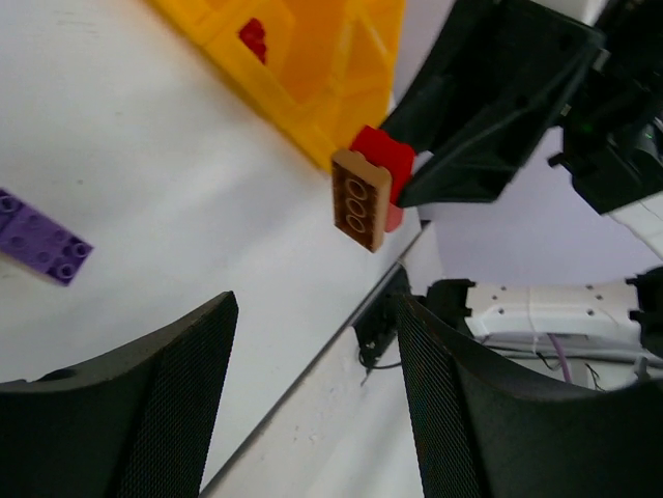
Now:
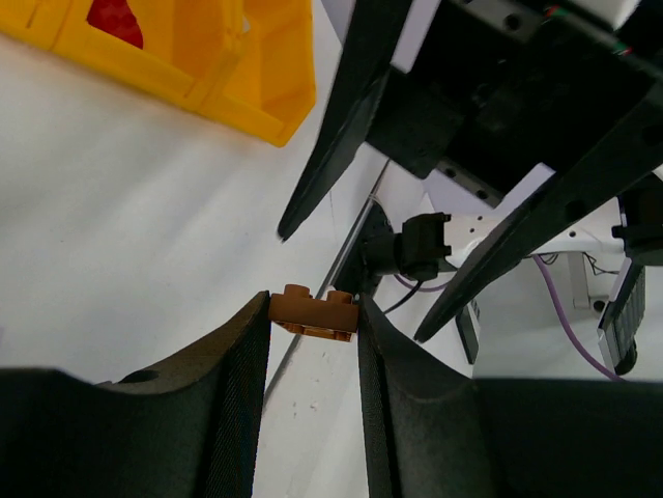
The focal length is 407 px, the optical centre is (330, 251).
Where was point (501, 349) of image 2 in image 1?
hidden
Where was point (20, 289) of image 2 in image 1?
[115, 220]
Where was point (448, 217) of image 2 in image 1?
[472, 283]
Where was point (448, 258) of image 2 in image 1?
[467, 320]
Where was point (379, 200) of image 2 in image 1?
[405, 266]
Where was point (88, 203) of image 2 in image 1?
[185, 173]
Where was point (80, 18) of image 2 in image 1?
[233, 30]
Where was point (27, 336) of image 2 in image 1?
[106, 262]
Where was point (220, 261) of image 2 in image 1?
[268, 265]
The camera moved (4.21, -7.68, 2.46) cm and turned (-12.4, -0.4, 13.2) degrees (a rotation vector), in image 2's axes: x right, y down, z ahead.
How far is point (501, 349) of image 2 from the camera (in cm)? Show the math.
Match in image 1: hidden, so can't triangulate
Depth by eye ≈ 106.7 cm
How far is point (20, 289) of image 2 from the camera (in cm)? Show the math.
Match in image 1: (115, 220)
Lens distortion: small
Without the rotation = (115, 220) rotated by (12.4, 0.4, -13.2) degrees = (101, 182)
Shift in y = 182 - 289 = -107 px
Pixels from centre = 182 - 251 = -69 px
Depth = (focal length × move down - pixels from centre × move ahead) / shift = (407 × (-7.68) - (-69) × 2.46) / (-107) = (-3125.76 - (-169.74)) / (-107) = -2956.02 / (-107) = 27.6 cm
